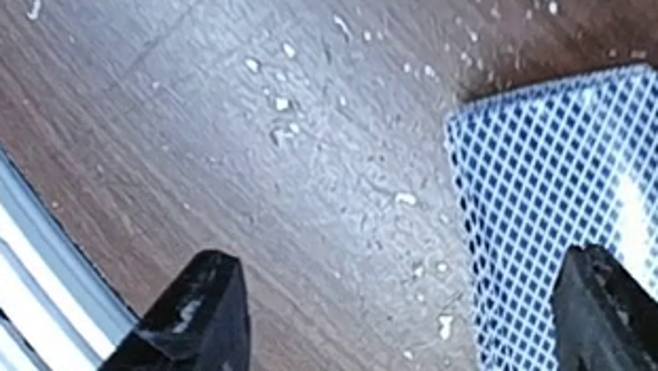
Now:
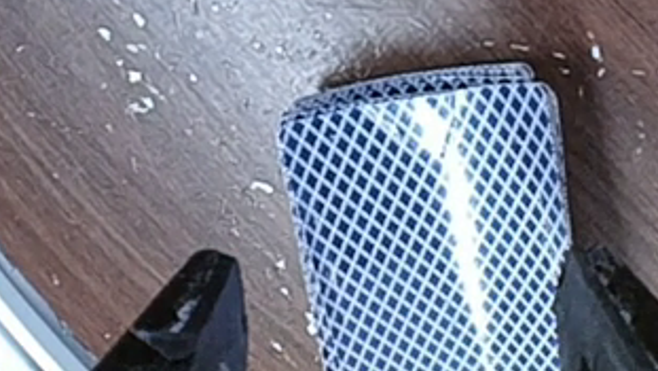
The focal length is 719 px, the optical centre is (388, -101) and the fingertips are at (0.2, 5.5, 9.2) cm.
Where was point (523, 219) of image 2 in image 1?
out of view
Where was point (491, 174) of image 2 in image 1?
[632, 156]
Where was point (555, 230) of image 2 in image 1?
out of view
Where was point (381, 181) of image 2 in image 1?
[539, 170]
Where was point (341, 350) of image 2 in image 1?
[497, 335]
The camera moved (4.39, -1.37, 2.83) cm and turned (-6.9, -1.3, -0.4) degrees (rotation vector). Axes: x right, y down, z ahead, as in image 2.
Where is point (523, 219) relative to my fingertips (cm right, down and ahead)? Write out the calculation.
Match in image 1: out of view, so can't triangulate
Depth by eye ≈ 13.8 cm
Right of the camera ≈ 2.8 cm
Down from the camera ≈ 6.6 cm
From the fingertips = (right, down, depth) - fingertips = (2.8, 6.6, 13.8) - (0.2, 5.5, 9.2) = (2.6, 1.1, 4.6) cm
If I closed now, would that point be between the fingertips? no
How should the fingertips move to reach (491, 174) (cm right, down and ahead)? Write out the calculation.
Match in image 1: (632, 156)
Lens distortion: too large to triangulate
Depth by eye ≈ 14.0 cm
Right of the camera ≈ 2.1 cm
Down from the camera ≈ 5.7 cm
From the fingertips = (right, down, depth) - fingertips = (2.1, 5.7, 14.0) - (0.2, 5.5, 9.2) = (1.9, 0.2, 4.8) cm
If I closed now, would that point be between the fingertips? no
